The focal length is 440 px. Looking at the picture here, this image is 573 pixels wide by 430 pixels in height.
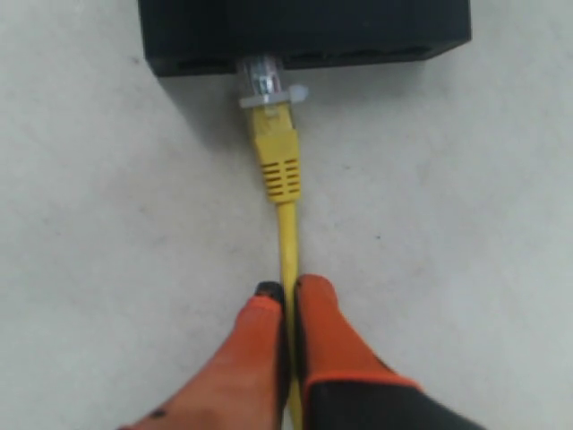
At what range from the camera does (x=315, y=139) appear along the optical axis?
13.7 cm

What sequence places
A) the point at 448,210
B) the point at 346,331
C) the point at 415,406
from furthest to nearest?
the point at 448,210 > the point at 346,331 > the point at 415,406

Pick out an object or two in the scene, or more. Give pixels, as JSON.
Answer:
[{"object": "yellow ethernet cable", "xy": [277, 162]}]

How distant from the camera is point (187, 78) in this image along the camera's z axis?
0.418 ft

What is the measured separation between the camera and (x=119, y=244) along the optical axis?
5.00 inches

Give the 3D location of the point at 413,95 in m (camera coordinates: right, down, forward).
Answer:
(0.041, -0.033, 0.142)

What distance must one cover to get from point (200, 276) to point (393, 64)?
8.9 centimetres

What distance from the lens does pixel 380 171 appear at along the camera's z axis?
14.2cm

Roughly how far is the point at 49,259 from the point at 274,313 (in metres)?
0.07

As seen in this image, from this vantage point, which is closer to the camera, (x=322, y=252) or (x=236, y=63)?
(x=236, y=63)

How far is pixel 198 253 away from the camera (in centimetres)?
13.2

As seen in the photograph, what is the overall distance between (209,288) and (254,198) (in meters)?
0.03

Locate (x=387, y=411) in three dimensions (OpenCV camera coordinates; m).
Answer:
(0.014, 0.030, 0.062)

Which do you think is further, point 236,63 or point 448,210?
point 448,210

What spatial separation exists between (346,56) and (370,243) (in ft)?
0.19

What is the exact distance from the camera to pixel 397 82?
0.463 feet

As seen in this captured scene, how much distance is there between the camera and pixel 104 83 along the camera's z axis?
4.88 inches

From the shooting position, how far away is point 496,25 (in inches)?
5.78
